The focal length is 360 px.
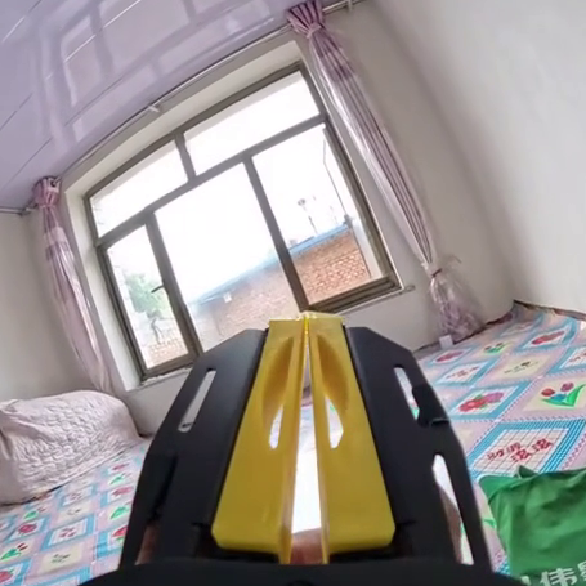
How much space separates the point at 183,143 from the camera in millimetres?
2863

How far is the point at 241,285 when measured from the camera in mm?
2781

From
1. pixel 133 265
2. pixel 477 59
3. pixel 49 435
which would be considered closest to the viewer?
pixel 477 59

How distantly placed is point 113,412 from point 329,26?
10.966 feet

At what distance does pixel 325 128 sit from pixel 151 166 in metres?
1.532

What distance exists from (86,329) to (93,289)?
0.356m

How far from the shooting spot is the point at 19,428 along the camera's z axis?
1.983m

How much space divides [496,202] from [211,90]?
2.199 metres

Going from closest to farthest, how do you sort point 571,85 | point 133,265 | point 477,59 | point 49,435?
point 571,85
point 477,59
point 49,435
point 133,265

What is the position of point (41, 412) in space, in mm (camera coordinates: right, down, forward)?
(-1842, 820, 2204)

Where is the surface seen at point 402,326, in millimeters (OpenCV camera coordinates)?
(703, 208, 2270)

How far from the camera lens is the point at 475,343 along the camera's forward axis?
184.9cm

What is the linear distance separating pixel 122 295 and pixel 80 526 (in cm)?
219.6

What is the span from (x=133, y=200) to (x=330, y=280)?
6.207ft

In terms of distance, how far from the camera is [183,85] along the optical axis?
2.552m

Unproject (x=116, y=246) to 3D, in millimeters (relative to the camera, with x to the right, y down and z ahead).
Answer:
(-1596, -441, 3097)

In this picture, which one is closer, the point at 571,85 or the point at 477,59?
the point at 571,85

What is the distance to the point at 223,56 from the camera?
243.4 cm

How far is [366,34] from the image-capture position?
2191mm

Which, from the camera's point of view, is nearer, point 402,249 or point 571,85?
point 571,85

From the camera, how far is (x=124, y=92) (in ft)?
7.812

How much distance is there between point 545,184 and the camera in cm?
123.4

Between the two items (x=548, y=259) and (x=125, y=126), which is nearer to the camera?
(x=548, y=259)
